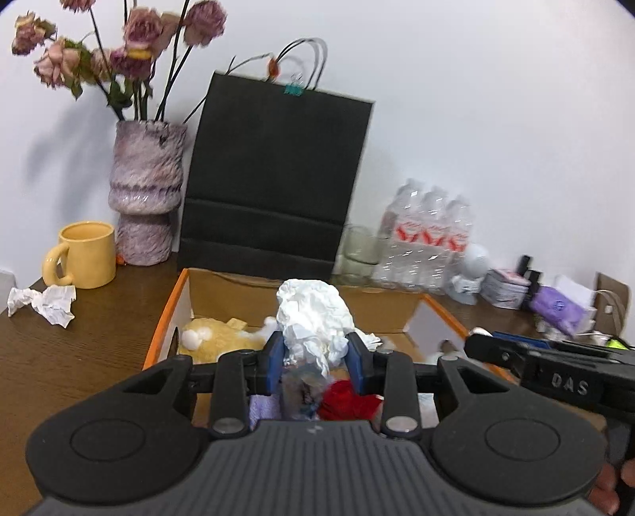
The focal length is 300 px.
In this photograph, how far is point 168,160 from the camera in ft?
1.304

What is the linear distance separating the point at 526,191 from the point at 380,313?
1.868ft

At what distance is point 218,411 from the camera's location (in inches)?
2.51

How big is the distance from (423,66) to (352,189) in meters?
0.333

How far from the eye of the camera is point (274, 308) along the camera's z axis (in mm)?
370

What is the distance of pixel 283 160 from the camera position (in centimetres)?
41.9

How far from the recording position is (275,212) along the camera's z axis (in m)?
0.444

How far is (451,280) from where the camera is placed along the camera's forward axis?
0.639 meters

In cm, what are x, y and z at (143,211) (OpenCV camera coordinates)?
(-26.7, -8.5, 39.7)

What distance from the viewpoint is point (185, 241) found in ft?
1.418

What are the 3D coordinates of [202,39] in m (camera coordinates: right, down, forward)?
(-0.150, -0.299, 0.285)

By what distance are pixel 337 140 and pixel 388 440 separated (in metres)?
0.425

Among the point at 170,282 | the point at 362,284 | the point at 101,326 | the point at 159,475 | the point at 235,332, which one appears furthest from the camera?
the point at 362,284

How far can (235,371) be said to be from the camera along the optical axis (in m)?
0.085

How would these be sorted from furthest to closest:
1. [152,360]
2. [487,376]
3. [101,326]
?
[101,326] > [152,360] > [487,376]

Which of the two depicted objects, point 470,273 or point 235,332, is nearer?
point 235,332

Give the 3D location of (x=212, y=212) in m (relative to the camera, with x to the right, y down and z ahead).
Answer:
(-0.157, -0.081, 0.427)

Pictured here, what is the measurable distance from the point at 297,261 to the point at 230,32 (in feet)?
1.467

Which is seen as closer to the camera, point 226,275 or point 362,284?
point 226,275

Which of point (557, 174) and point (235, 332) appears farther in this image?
point (557, 174)

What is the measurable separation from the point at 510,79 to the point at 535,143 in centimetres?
17.9

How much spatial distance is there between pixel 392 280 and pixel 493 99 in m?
0.494

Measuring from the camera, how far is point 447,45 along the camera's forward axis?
45.6cm
